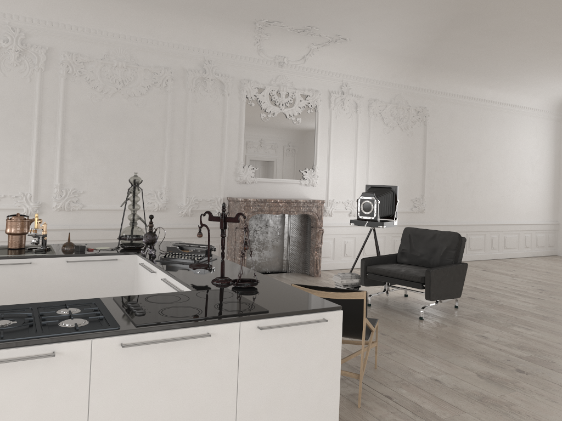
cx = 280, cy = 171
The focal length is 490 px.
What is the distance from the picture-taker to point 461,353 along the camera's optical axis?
176 inches

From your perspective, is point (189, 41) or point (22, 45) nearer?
point (22, 45)

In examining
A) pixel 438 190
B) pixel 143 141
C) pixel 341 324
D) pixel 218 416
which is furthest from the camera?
pixel 438 190

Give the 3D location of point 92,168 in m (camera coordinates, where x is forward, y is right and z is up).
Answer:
(6.57, -2.55, 0.05)

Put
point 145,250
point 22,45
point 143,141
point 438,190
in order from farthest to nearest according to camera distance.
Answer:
point 438,190, point 143,141, point 22,45, point 145,250

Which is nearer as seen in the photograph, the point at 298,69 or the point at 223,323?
the point at 223,323

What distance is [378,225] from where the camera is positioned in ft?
21.8

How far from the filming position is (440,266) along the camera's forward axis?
20.0 ft

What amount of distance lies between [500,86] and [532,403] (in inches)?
327

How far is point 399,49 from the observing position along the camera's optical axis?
8.13 meters

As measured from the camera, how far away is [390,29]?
715 centimetres

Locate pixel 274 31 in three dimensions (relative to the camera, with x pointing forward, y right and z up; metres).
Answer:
(7.44, -0.10, 2.15)

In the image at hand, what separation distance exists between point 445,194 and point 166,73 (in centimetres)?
609

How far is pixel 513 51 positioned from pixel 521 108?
11.7 feet

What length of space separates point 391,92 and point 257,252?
3.96 metres

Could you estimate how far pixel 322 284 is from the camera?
23.9 feet

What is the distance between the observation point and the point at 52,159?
20.8ft

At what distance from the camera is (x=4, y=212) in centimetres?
606

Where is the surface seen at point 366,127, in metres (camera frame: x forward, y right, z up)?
(8.89, 1.57, 0.81)

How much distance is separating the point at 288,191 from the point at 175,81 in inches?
99.5

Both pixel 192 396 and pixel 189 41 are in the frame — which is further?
pixel 189 41

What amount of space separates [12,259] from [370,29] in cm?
560

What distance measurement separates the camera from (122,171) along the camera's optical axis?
6.76 metres
